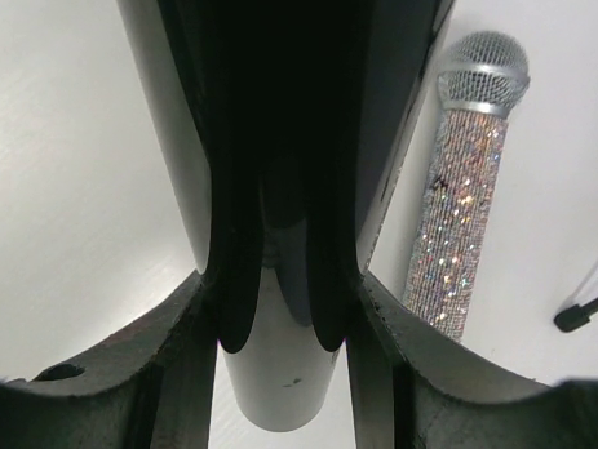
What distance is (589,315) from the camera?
35.3 cm

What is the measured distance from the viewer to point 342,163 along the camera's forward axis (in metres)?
0.073

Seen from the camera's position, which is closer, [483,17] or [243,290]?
[243,290]

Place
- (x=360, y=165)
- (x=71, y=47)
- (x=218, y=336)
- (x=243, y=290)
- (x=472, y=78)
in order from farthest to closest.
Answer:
(x=472, y=78) > (x=71, y=47) > (x=218, y=336) > (x=243, y=290) > (x=360, y=165)

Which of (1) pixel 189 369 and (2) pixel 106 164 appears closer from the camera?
(1) pixel 189 369

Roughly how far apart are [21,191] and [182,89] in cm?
21.9

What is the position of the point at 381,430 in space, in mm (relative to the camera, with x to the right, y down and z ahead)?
(14, 34, 84)

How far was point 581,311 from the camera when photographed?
0.356 meters

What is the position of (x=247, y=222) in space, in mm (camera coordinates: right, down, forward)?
(-8, 0, 83)

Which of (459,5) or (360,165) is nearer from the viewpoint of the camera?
(360,165)

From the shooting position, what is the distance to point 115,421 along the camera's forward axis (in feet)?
0.172

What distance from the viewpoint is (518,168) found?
1.113 ft

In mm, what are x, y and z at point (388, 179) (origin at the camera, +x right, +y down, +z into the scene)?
(15, -8, 86)

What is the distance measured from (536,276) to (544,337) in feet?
0.155

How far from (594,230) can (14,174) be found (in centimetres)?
37.8

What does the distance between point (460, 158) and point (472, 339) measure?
13.5cm

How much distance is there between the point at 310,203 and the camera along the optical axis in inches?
3.08

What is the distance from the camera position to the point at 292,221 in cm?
8.1

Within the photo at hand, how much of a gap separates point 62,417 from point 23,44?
245 millimetres

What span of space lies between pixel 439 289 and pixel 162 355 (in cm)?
23.2

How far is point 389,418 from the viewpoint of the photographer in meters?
0.078

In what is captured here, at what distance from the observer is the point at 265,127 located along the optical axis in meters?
0.065

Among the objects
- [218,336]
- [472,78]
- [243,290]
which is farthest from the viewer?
[472,78]
